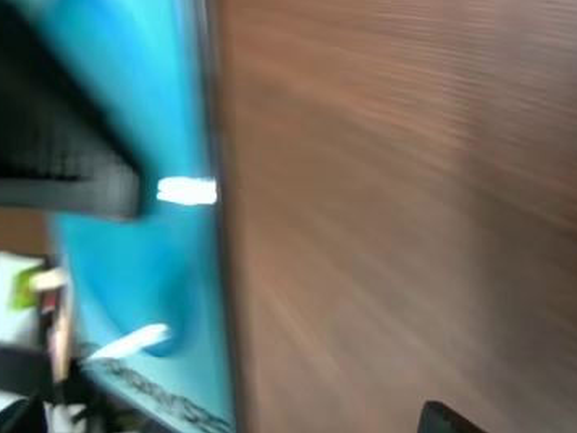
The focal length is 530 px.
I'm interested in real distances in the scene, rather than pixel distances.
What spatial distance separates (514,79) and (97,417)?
2.950 m

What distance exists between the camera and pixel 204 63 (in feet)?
0.312

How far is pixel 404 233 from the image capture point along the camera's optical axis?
0.275m

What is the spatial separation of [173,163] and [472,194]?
171mm

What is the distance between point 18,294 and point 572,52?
9.252ft

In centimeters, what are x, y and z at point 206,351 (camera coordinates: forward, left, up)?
(11.9, 1.9, -3.1)

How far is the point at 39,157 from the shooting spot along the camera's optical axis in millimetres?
117

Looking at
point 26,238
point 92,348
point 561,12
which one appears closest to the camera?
point 92,348

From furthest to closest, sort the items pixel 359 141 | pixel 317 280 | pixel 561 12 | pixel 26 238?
1. pixel 26 238
2. pixel 317 280
3. pixel 359 141
4. pixel 561 12

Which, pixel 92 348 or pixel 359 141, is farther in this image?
pixel 359 141

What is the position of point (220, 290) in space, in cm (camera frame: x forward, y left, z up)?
(11.0, 1.4, -1.6)

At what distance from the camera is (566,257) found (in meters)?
0.202

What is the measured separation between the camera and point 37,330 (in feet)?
8.738

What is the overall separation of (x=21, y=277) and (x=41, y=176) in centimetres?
277.1

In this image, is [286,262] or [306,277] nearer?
[306,277]

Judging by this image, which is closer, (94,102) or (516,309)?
(94,102)

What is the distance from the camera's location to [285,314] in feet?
1.224

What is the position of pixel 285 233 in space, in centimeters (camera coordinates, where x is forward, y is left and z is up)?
(38.0, 0.3, -1.2)

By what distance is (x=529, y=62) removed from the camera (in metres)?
0.222

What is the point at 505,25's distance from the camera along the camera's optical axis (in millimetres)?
233

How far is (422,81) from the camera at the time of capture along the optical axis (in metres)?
0.273

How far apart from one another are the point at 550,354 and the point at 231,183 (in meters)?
0.313

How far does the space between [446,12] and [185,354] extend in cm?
21.5
